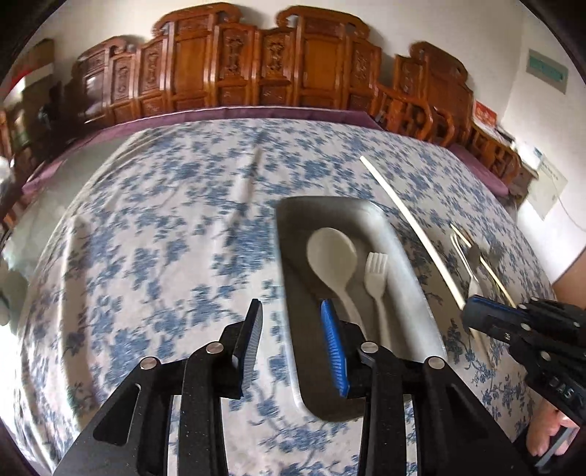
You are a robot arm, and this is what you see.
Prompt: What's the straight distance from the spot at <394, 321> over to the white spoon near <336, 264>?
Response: 8.6 cm

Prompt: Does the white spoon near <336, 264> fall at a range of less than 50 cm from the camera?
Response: Yes

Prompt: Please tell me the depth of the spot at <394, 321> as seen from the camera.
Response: 20.5 cm

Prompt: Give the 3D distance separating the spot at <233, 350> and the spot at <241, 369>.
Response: 1.1 cm

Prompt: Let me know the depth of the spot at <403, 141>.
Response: 57.4 cm

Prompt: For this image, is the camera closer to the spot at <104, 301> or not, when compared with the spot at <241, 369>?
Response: No

